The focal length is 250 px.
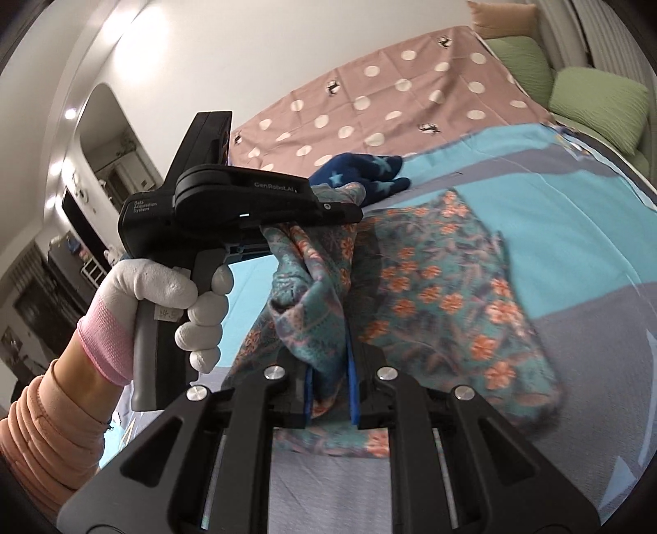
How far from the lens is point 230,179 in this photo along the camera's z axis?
126mm

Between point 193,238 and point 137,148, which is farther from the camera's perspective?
point 137,148

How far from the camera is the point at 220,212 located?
13.1cm

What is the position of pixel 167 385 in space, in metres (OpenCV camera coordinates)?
(-0.095, 0.074, 0.113)

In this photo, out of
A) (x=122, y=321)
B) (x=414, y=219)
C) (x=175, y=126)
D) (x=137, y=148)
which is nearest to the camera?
(x=122, y=321)

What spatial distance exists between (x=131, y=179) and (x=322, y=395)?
4.382m

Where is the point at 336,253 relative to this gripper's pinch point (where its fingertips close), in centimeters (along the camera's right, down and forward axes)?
(0.4, -4.1, 5.8)

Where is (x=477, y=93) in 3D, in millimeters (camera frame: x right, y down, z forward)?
(580, -654, 697)

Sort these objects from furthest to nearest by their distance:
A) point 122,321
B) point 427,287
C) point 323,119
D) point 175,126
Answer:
point 175,126
point 323,119
point 427,287
point 122,321

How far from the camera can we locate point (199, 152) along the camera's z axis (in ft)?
0.465

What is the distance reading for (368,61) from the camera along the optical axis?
901 mm

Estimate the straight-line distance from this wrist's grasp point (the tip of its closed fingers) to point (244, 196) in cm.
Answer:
8.6

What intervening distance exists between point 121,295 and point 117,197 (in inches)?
160.26

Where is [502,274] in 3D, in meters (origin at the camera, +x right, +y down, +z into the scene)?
(0.140, 0.011, 0.169)

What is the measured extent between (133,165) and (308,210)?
435.4 centimetres

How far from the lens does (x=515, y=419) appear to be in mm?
91

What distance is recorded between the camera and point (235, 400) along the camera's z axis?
2.47 inches

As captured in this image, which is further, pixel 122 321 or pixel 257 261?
pixel 257 261

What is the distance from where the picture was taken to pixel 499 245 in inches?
7.58

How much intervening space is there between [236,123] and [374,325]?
1509 millimetres

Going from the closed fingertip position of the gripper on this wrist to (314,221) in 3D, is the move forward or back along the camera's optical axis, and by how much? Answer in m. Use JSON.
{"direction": "forward", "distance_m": 0.054}

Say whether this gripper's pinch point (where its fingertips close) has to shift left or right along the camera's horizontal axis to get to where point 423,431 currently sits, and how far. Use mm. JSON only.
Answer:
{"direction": "right", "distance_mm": 23}

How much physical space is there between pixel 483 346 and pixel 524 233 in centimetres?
14.3

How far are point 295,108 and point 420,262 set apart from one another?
3.763ft

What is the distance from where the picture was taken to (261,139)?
1.151m

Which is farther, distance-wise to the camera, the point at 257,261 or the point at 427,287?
the point at 257,261

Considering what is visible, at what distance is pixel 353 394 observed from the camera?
74 mm
